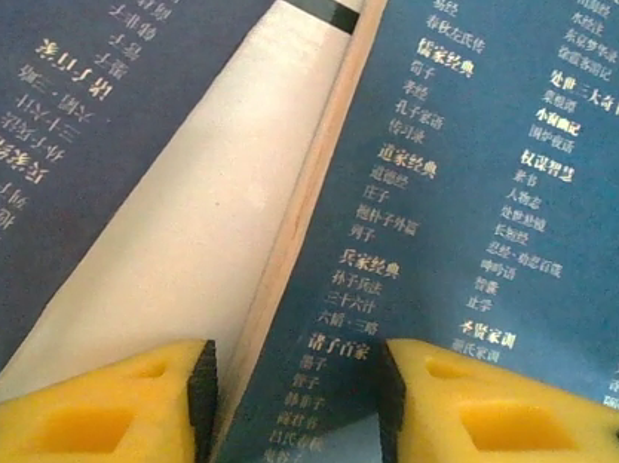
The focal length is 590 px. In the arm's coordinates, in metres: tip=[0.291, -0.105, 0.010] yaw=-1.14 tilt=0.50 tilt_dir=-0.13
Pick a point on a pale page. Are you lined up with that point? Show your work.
Pale page: at (215, 196)
Spot straight below the gripper: (295, 368)
Gap right in the image ≈ -0.011 m
Gap up in the image ≈ 0.028 m
Image right, in the arm's axes = (cos(yaw), sin(yaw)) = (cos(-1.14), sin(-1.14)) = (0.418, -0.909)
Image up, in the arm's axes = (-sin(yaw), cos(yaw)) = (0.909, 0.418)
Move = gap right × image right + gap up × image up = -0.011 × (0.418, -0.909) + 0.028 × (0.909, 0.418) = (0.021, 0.022) m
New position = tip + move = (0.291, -0.105) + (0.021, 0.022) = (0.312, -0.083) m
Length of the move = √(0.021² + 0.022²) = 0.030 m
Lined up (within 0.02 m)? 0.030 ≥ 0.02, so no
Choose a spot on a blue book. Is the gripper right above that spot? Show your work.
Blue book: at (527, 166)
Spot straight below the gripper: (295, 368)
Gap right in the image ≈ 0.040 m
Gap up in the image ≈ 0.032 m
Image right, in the arm's axes = (cos(yaw), sin(yaw)) = (cos(-1.14), sin(-1.14)) = (0.418, -0.909)
Image up, in the arm's axes = (-sin(yaw), cos(yaw)) = (0.909, 0.418)
Move = gap right × image right + gap up × image up = 0.040 × (0.418, -0.909) + 0.032 × (0.909, 0.418) = (0.046, -0.023) m
New position = tip + move = (0.291, -0.105) + (0.046, -0.023) = (0.337, -0.128) m
Length of the move = √(0.046² + (-0.023)²) = 0.051 m
Lined up (within 0.02 m)? 0.051 ≥ 0.02, so no
